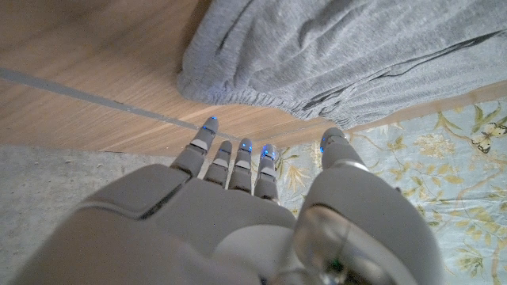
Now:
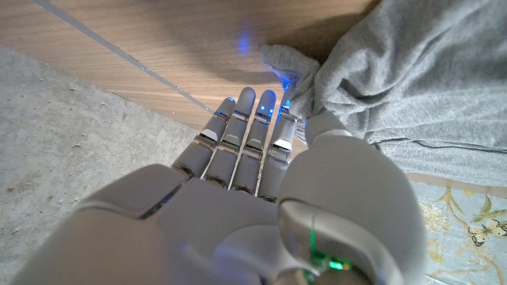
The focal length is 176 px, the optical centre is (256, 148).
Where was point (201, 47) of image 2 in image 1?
[176, 63]
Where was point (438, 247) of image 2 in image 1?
[452, 169]
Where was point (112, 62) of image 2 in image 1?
[100, 116]
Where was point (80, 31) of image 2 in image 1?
[64, 95]
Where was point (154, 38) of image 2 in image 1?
[133, 72]
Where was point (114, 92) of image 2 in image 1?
[107, 149]
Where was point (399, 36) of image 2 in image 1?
out of view
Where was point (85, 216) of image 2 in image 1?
on the gripper
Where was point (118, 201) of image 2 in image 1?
on the gripper
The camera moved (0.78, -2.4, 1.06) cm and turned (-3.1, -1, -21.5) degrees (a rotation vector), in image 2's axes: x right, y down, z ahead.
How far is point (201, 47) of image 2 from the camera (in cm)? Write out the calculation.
Match in image 1: (176, 63)
Lens distortion: small, but non-square pixels can throw off triangulation
Depth by eye: about 14.2 cm
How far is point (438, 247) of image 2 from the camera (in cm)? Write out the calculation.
Match in image 1: (452, 169)
Lens distortion: small, but non-square pixels can throw off triangulation
Depth by eye: about 50.8 cm
